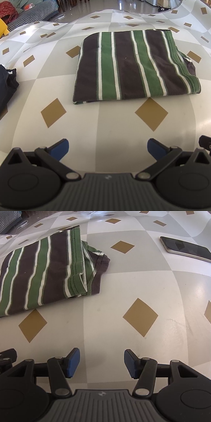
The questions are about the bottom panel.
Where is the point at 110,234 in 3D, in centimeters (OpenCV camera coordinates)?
(1.6, -23.1, 33.5)

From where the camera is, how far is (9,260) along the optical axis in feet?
0.830

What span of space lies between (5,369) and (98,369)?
4.67 inches

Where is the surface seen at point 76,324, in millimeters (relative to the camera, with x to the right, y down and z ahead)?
(-43, 13, 199)

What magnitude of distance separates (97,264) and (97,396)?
24.0 cm

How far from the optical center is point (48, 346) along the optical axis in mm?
184

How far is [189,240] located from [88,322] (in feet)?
1.366

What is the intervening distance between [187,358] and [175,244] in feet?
0.897

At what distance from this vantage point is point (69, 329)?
195 millimetres

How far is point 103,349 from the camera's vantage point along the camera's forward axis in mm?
184

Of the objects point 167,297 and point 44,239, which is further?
point 44,239

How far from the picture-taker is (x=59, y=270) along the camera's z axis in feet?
0.752

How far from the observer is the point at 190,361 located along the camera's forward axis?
19.5 cm

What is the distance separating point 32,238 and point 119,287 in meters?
0.426

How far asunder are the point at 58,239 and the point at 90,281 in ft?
0.472

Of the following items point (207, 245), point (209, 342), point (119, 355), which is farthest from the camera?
point (207, 245)

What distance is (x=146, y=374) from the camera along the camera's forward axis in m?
0.072

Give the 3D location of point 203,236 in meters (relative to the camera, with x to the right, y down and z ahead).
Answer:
(0.327, -0.267, 0.306)

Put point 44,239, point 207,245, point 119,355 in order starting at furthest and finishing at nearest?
point 207,245
point 44,239
point 119,355

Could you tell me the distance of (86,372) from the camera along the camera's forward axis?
0.173m

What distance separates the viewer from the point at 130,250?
285 mm

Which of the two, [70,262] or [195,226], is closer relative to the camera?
[70,262]

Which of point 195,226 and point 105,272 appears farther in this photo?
point 195,226
